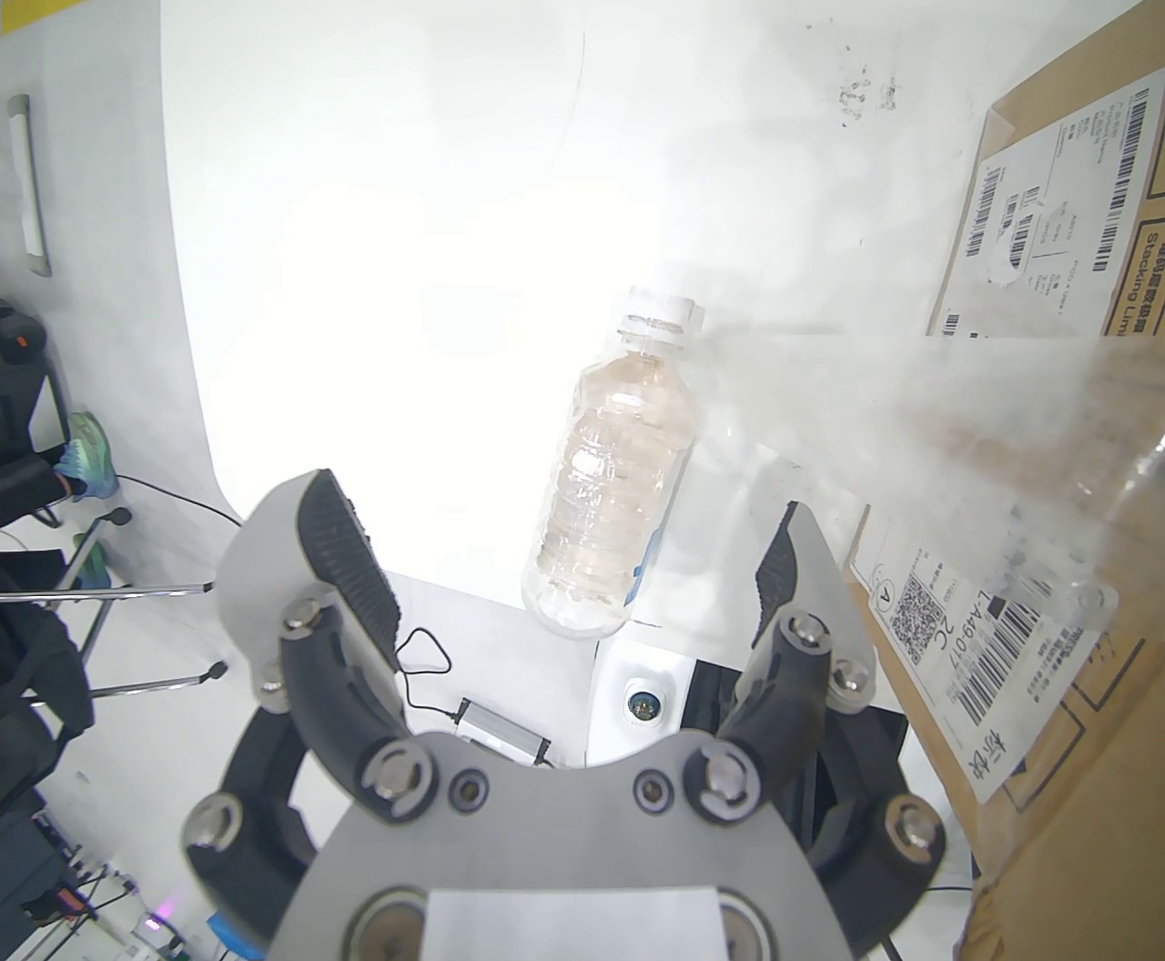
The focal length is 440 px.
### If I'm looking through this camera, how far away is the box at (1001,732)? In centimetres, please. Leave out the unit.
11.4

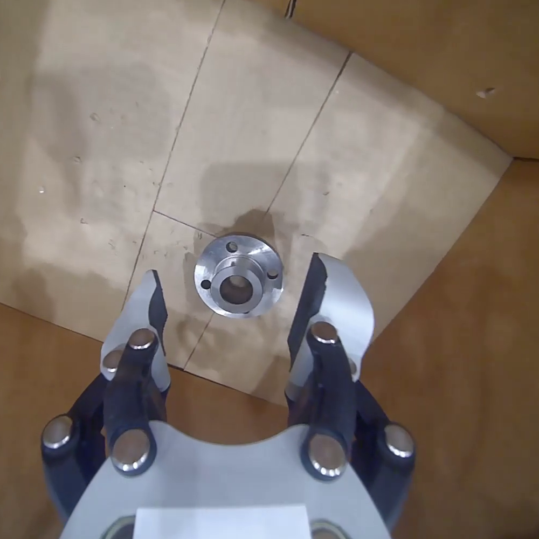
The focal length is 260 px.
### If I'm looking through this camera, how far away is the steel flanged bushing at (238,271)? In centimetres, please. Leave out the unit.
14.8

